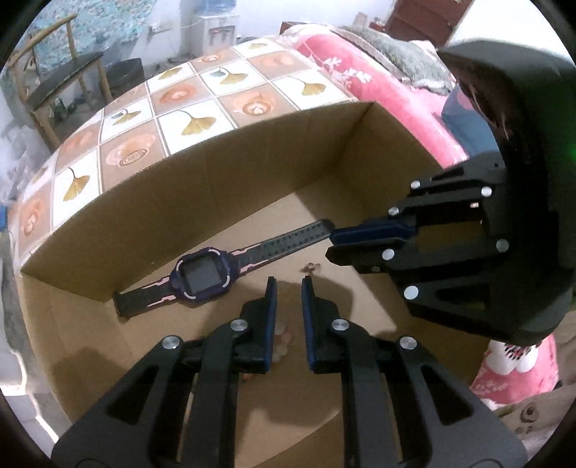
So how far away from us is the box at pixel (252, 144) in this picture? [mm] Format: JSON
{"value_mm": 130}
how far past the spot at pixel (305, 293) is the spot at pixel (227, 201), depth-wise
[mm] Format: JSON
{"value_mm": 61}
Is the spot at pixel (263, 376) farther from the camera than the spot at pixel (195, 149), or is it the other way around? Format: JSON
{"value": "spot at pixel (263, 376)"}
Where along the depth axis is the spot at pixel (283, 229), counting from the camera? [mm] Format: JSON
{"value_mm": 215}
